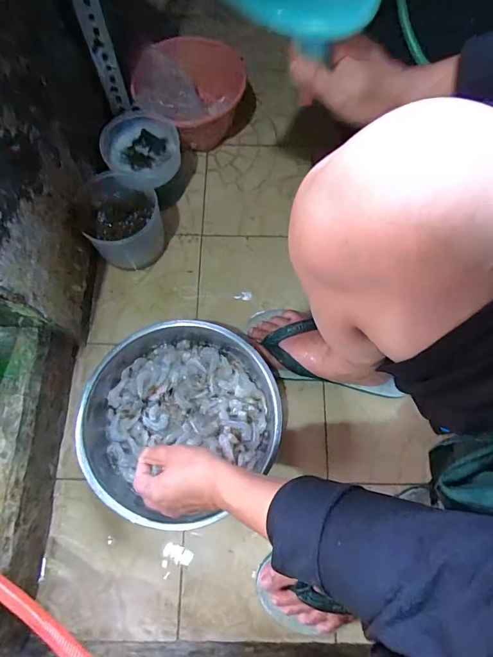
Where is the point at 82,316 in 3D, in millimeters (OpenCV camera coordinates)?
(-254, -18, 617)

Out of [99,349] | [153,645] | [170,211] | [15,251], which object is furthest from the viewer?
[170,211]

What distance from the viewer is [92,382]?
0.53m

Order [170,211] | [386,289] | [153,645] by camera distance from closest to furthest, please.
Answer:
[386,289]
[153,645]
[170,211]

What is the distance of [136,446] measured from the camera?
56.1 cm

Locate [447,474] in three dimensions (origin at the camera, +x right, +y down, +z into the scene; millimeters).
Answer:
(152, 110, 301)

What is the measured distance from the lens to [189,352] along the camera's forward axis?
0.60 metres

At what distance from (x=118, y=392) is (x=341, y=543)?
0.40 meters

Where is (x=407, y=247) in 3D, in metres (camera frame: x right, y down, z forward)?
(0.077, -0.039, 0.190)

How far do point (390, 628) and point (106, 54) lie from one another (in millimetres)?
772

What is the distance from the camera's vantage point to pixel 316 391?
606 mm

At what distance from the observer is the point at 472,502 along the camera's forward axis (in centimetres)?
27.2

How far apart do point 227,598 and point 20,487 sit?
30.0 cm

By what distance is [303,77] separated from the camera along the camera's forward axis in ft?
1.15

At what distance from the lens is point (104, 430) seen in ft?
1.85

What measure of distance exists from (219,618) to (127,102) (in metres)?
0.81

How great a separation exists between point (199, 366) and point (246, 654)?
0.36 metres

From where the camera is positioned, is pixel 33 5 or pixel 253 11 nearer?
pixel 253 11

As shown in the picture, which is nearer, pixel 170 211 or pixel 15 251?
pixel 15 251

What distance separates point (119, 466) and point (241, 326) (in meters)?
0.27

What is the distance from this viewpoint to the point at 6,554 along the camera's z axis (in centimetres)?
46.1

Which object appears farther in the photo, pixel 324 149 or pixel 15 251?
pixel 324 149
